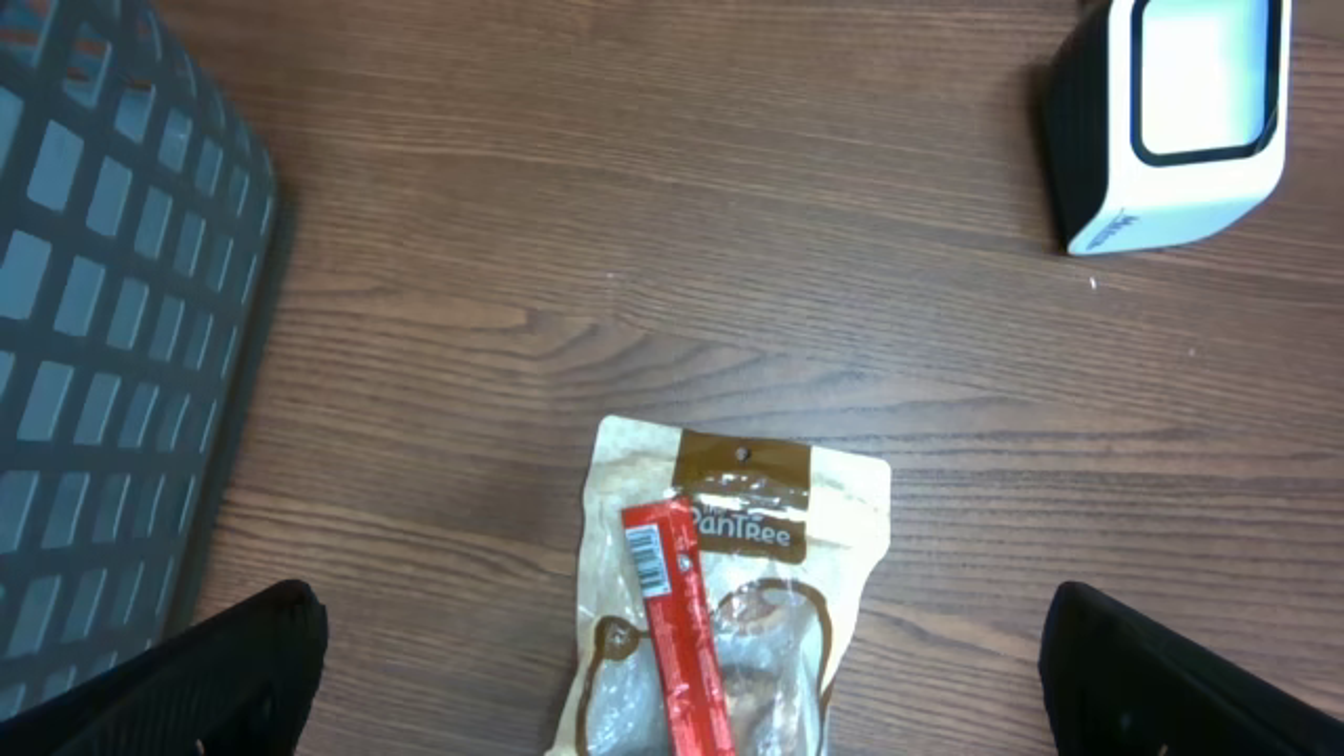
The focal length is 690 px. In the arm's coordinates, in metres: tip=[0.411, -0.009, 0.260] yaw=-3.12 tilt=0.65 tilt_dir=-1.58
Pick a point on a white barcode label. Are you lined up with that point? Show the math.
White barcode label: pixel (641, 536)
Where the gripper would land if lowered straight down: (656, 547)
Gap right in the image ≈ -0.007 m
Gap up in the image ≈ 0.005 m
Image right, in the arm's axes = (cos(yaw), sin(yaw)) = (cos(-3.12), sin(-3.12)) = (-1.000, -0.022)
Image up, in the arm's axes = (-sin(yaw), cos(yaw)) = (0.022, -1.000)
Move = gap right * image right + gap up * image up = -0.007 * (-1.000, -0.022) + 0.005 * (0.022, -1.000) = (0.007, -0.005) m
Target = tip + move = (0.411, -0.009) + (0.007, -0.005) = (0.418, -0.014) m
Distance to move = sqrt(0.007^2 + (-0.005)^2) = 0.009 m
Lined up (within 0.02 m)? 0.009 < 0.02, so yes
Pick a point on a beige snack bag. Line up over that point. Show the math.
Beige snack bag: pixel (790, 500)
Where the gripper would land if lowered straight down: (656, 547)
Gap right in the image ≈ 0.068 m
Gap up in the image ≈ 0.024 m
Image right, in the arm's axes = (cos(yaw), sin(yaw)) = (cos(-3.12), sin(-3.12)) = (-1.000, -0.022)
Image up, in the arm's axes = (-sin(yaw), cos(yaw)) = (0.022, -1.000)
Move = gap right * image right + gap up * image up = 0.068 * (-1.000, -0.022) + 0.024 * (0.022, -1.000) = (-0.067, -0.025) m
Target = tip + move = (0.411, -0.009) + (-0.067, -0.025) = (0.344, -0.034) m
Distance to move = sqrt((-0.067)^2 + (-0.025)^2) = 0.072 m
Already lined up (within 0.02 m)? 0.072 >= 0.02, so no
